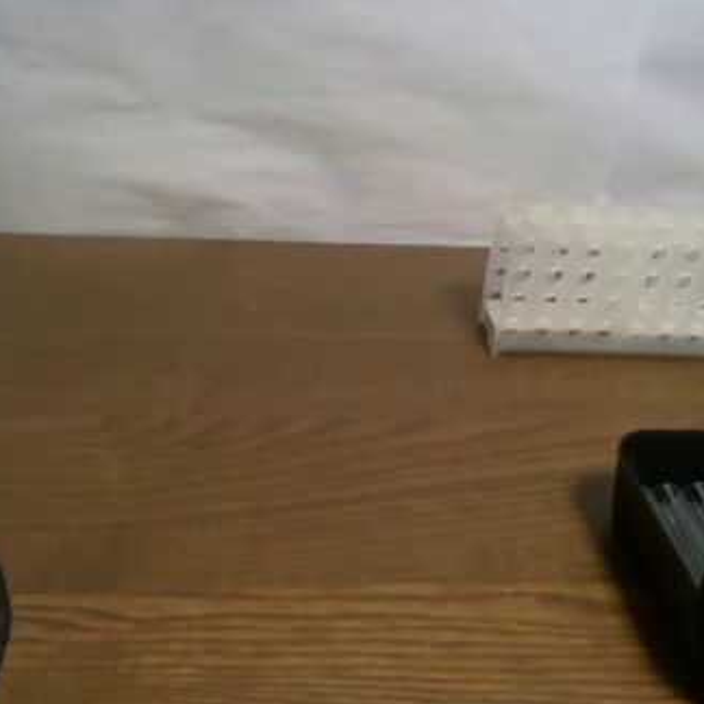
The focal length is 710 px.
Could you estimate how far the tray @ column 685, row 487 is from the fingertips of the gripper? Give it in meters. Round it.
0.32m
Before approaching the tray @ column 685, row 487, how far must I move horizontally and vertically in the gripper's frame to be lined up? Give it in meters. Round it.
right: 0.17m / down: 0.15m
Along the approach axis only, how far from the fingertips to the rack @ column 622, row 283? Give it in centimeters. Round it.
37cm
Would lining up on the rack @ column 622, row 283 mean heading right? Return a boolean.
true
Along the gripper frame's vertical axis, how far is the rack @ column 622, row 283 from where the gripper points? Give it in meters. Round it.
down: 0.10m
